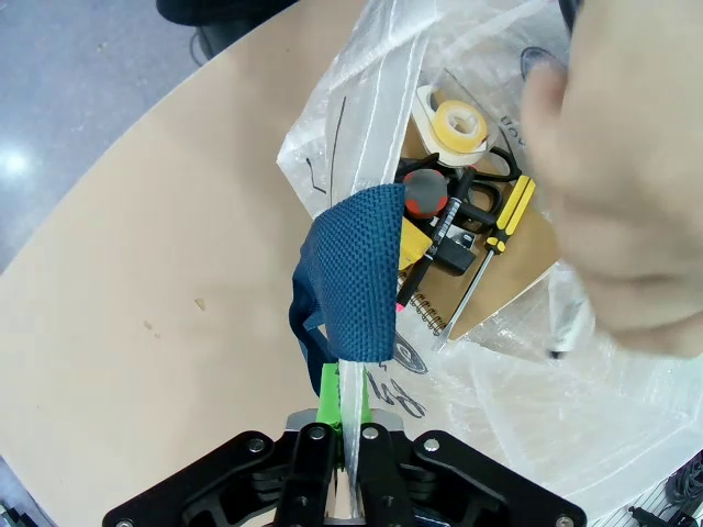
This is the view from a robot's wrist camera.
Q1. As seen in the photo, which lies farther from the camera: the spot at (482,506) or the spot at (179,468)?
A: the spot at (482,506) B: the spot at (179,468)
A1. B: the spot at (179,468)

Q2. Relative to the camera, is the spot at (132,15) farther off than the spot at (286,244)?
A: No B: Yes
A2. B: Yes

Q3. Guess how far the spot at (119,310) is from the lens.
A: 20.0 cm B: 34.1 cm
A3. B: 34.1 cm

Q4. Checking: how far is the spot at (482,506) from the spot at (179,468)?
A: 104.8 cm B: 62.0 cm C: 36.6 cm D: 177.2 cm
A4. C: 36.6 cm

